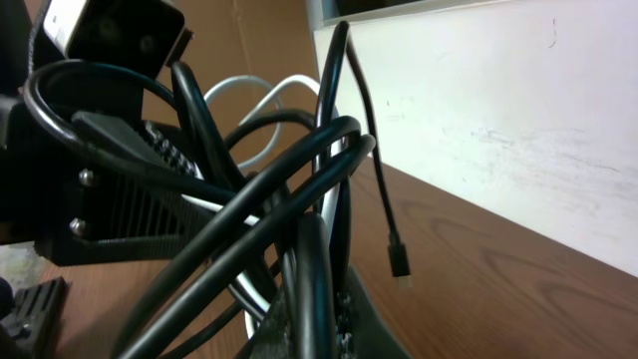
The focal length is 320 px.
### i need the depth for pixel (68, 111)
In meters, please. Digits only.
0.133

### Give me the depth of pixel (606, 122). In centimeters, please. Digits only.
40.2

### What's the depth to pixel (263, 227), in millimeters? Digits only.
81

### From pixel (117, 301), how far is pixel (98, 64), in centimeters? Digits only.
51.6

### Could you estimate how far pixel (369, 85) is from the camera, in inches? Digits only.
32.8

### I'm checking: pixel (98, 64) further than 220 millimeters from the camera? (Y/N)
N

